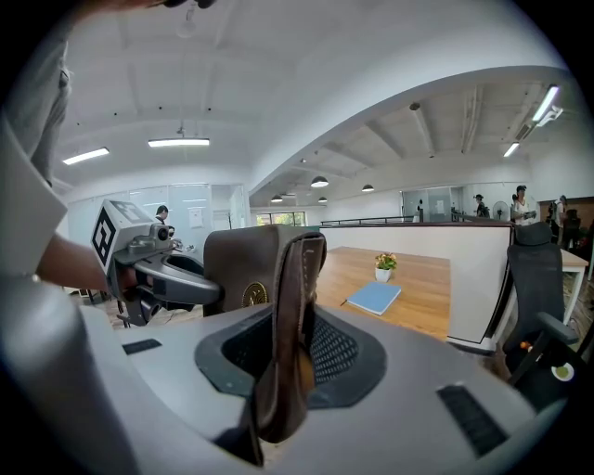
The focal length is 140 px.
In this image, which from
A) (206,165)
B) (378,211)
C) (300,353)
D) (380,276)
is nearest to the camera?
(300,353)

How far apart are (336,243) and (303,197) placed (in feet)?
16.144

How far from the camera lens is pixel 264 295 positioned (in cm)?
11.1

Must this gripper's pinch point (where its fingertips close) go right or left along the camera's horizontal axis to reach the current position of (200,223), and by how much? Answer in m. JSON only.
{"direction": "left", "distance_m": 2.556}

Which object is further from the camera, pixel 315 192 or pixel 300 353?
pixel 315 192

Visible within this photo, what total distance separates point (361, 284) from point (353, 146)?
4.817m

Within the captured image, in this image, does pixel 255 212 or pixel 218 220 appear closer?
pixel 218 220

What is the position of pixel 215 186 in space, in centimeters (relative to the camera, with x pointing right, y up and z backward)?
(-226.5, 134.5, -342.1)

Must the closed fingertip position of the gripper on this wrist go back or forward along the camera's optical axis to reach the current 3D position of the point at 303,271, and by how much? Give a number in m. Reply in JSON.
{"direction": "back", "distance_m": 0.018}

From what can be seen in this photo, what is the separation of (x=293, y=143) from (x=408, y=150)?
4595 mm

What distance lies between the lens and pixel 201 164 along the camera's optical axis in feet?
10.115

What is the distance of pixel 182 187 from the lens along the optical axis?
291.4 cm

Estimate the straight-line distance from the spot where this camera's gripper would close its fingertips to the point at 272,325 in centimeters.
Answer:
2.4

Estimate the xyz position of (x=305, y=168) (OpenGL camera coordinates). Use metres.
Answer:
(0.279, 2.414, -4.798)

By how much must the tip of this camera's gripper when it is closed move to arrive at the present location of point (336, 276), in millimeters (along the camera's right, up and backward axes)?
(221, -183, -644)

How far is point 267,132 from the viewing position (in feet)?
8.775

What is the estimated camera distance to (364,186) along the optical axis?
5.549 metres

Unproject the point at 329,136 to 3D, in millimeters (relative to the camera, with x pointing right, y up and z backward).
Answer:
(412, 1269, -1575)

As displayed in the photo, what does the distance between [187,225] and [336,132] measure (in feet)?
12.550

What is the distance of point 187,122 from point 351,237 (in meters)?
3.884

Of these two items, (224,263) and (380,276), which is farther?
(380,276)

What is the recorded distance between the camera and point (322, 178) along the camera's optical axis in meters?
3.905

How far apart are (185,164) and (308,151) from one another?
327.3 cm

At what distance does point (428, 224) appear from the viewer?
0.816m

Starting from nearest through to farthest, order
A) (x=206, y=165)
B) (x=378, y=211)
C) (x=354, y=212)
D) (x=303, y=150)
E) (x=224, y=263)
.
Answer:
(x=224, y=263) < (x=303, y=150) < (x=206, y=165) < (x=378, y=211) < (x=354, y=212)

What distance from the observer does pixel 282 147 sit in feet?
7.528

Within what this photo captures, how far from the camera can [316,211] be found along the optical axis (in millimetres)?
6359
